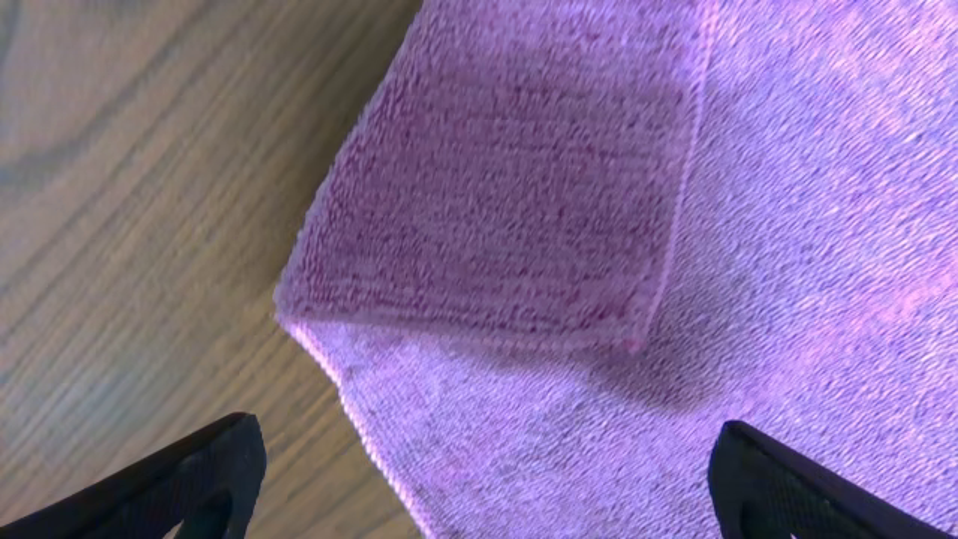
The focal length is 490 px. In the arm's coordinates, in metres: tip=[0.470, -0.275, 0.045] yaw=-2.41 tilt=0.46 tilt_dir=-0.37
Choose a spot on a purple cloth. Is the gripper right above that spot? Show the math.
Purple cloth: at (544, 442)
Where the gripper would land: (513, 382)
Gap right in the picture: about 0.008 m
Gap up in the picture: about -0.017 m
Picture right, in the arm's axes = (cos(yaw), sin(yaw)) = (cos(-2.41), sin(-2.41)) = (-0.744, -0.668)
Picture up, in the arm's axes = (-sin(yaw), cos(yaw)) = (0.668, -0.744)
Move = gap right * picture right + gap up * picture up = 0.008 * (-0.744, -0.668) + (-0.017) * (0.668, -0.744) = (-0.017, 0.007) m
Goal = tip + move = (0.470, -0.275) + (-0.017, 0.007) = (0.453, -0.268) m
Length of the move = sqrt((-0.017)^2 + 0.007^2) = 0.018 m
Lined up (within 0.02 m)? 0.018 < 0.02, so yes
